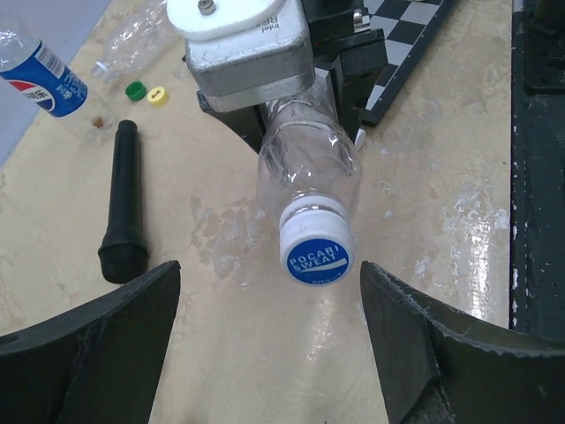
[request] would the white cap near [316, 243] travel farther from the camera or closer to it on its way to the black microphone?
[reply] farther
[request] Looking at the bottle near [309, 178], would the black microphone have to come closer to the camera or go farther from it to end up there?
[reply] closer
[request] Is the white cap near [316, 243] currently left of the gripper?
[reply] nope
[request] Keeping the camera still, which direction would the black microphone have to move to be centred left-to-right in the image? Answer left or right.
[reply] right
[request] Going by the image alone, is the black microphone on the right or the left of the bottle?
[reply] left
